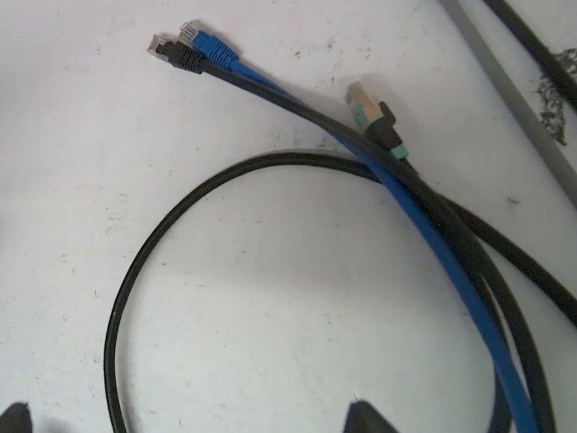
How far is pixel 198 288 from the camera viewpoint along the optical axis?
0.213 m

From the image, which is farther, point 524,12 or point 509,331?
point 524,12

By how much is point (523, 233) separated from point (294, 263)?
99 mm

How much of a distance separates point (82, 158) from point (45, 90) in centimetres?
6.7

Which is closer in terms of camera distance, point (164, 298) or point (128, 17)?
point (164, 298)

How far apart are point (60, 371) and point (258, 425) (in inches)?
4.56

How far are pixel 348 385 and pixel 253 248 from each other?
0.074 metres

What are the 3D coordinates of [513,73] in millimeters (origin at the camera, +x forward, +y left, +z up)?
(222, -104, 66)

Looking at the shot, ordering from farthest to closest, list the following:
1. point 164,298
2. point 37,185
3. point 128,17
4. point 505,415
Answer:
point 128,17, point 37,185, point 164,298, point 505,415

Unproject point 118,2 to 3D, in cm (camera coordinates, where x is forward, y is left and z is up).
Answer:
(26.2, 12.3, 14.7)

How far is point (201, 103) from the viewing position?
9.33 inches

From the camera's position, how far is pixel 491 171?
0.213m

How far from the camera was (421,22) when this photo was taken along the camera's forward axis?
234 millimetres

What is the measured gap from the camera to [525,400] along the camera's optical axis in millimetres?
170

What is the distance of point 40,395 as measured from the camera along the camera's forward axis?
0.678 ft

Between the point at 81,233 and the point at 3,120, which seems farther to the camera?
the point at 3,120

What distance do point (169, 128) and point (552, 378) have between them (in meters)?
0.212

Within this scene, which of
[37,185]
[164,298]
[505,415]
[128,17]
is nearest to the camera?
[505,415]

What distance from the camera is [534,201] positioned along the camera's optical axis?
20.9 cm

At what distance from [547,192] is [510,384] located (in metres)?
0.084

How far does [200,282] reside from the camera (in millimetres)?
213

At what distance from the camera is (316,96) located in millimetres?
231

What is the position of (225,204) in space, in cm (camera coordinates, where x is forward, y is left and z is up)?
(22.2, 3.7, 0.7)
